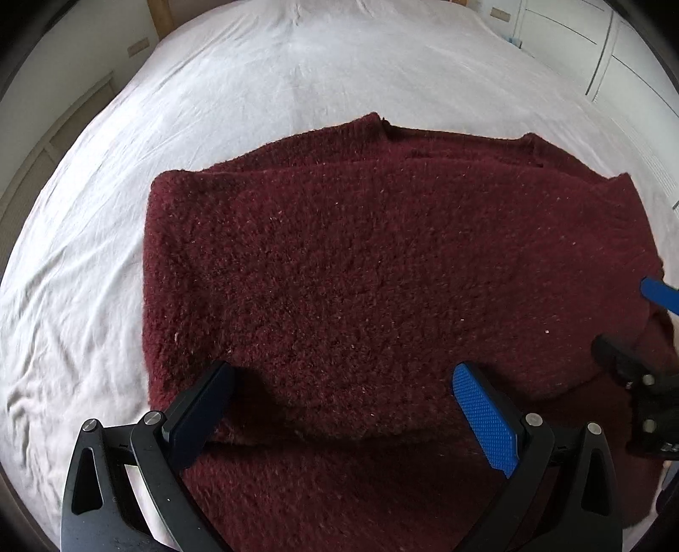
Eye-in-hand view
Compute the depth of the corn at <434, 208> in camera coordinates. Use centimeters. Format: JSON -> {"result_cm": null}
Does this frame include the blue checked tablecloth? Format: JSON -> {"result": false}
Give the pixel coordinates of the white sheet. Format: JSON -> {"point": [297, 77]}
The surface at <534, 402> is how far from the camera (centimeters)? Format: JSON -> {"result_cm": 9.7}
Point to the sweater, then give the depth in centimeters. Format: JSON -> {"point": [361, 263], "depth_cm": 11.7}
